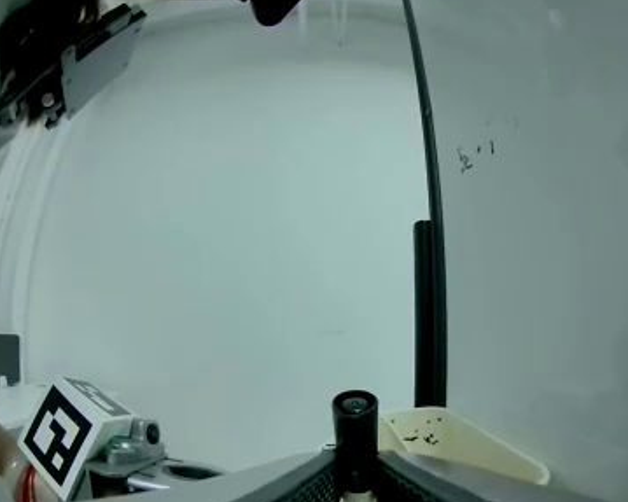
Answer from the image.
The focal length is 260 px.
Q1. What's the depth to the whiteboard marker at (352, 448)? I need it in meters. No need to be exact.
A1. about 0.08 m

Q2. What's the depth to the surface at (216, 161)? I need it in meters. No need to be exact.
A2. about 1.53 m

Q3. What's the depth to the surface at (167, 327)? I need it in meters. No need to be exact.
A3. about 1.27 m

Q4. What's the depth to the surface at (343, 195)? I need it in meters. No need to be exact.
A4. about 1.46 m

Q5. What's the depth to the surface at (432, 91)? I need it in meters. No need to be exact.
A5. about 0.26 m

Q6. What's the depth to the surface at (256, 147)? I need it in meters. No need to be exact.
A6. about 1.56 m

